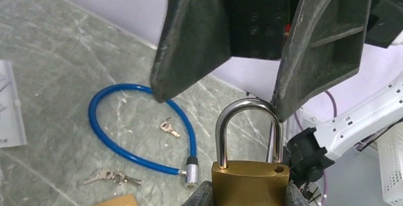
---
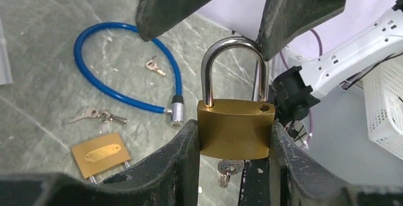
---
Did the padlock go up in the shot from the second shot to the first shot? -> no
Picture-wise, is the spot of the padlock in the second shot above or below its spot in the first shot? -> above
